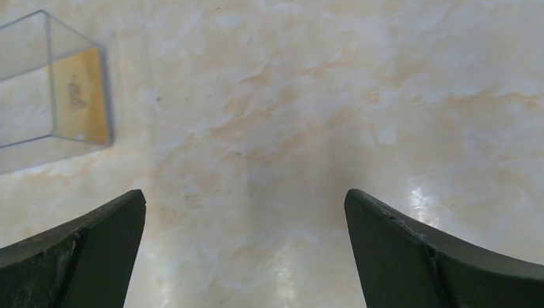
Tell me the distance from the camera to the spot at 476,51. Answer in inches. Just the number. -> 9.0
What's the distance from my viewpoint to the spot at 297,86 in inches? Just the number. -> 9.9
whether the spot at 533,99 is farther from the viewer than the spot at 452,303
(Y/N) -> Y
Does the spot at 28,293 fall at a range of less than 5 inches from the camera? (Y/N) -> Y
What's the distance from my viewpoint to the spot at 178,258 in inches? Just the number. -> 10.0
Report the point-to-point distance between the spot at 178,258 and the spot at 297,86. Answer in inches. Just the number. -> 6.2
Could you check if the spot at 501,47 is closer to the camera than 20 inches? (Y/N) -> Y
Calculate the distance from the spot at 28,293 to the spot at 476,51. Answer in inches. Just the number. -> 10.4
